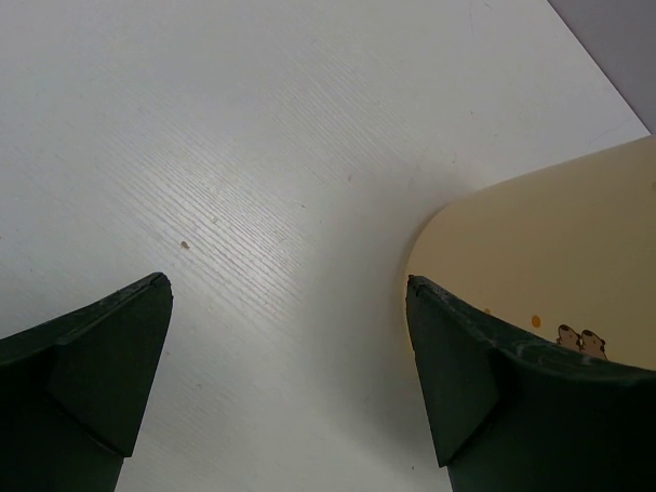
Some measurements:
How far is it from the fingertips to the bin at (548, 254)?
6.5 inches, roughly.
